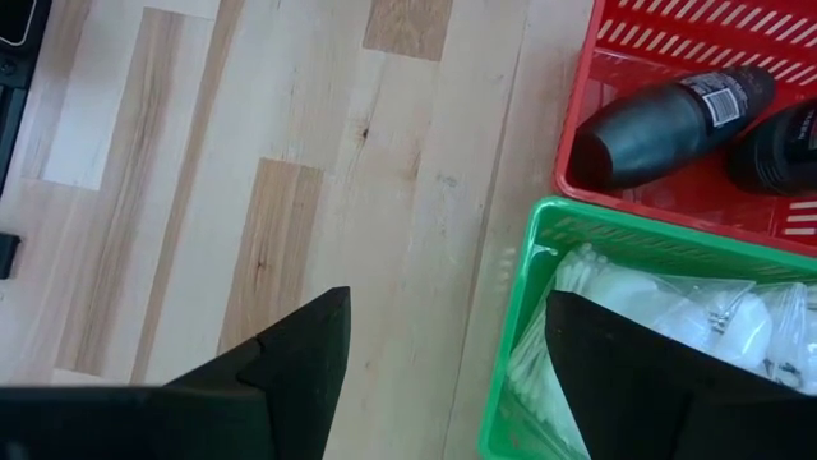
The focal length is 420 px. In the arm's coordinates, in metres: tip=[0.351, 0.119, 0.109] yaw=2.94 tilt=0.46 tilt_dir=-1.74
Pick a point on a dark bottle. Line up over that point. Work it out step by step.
Dark bottle: pixel (661, 127)
Going straight down, the gripper lands at: (430, 286)
Gap right in the image: about 0.104 m
Gap up in the image: about 0.074 m
Image right, in the arm's axes = (cos(yaw), sin(yaw)) = (cos(2.94), sin(2.94)) = (-0.980, 0.200)
Image up, in the arm's axes = (-sin(yaw), cos(yaw)) = (-0.200, -0.980)
Move = gap right * image right + gap up * image up = 0.104 * (-0.980, 0.200) + 0.074 * (-0.200, -0.980) = (-0.117, -0.052) m
Goal = tip + move = (0.351, 0.119) + (-0.117, -0.052) = (0.234, 0.067) m
Length of the move = sqrt((-0.117)^2 + (-0.052)^2) = 0.128 m
Already lined up (within 0.02 m)? 0.128 >= 0.02, so no
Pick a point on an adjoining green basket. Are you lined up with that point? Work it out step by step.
Adjoining green basket: pixel (654, 247)
Going straight down, the gripper lands at: (430, 286)
Gap right in the image: about 0.100 m
Gap up in the image: about 0.019 m
Image right, in the arm's axes = (cos(yaw), sin(yaw)) = (cos(2.94), sin(2.94)) = (-0.980, 0.200)
Image up, in the arm's axes = (-sin(yaw), cos(yaw)) = (-0.200, -0.980)
Move = gap right * image right + gap up * image up = 0.100 * (-0.980, 0.200) + 0.019 * (-0.200, -0.980) = (-0.102, 0.001) m
Goal = tip + move = (0.351, 0.119) + (-0.102, 0.001) = (0.249, 0.120) m
Length of the move = sqrt((-0.102)^2 + 0.001^2) = 0.102 m
Lined up (within 0.02 m)? 0.102 >= 0.02, so no
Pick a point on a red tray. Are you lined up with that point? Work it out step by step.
Red tray: pixel (656, 40)
Going straight down, the gripper lands at: (430, 286)
Gap right in the image: about 0.120 m
Gap up in the image: about 0.131 m
Image right, in the arm's axes = (cos(yaw), sin(yaw)) = (cos(2.94), sin(2.94)) = (-0.980, 0.200)
Image up, in the arm's axes = (-sin(yaw), cos(yaw)) = (-0.200, -0.980)
Move = gap right * image right + gap up * image up = 0.120 * (-0.980, 0.200) + 0.131 * (-0.200, -0.980) = (-0.144, -0.104) m
Goal = tip + move = (0.351, 0.119) + (-0.144, -0.104) = (0.207, 0.015) m
Length of the move = sqrt((-0.144)^2 + (-0.104)^2) = 0.178 m
Lined up (within 0.02 m)? 0.178 >= 0.02, so no
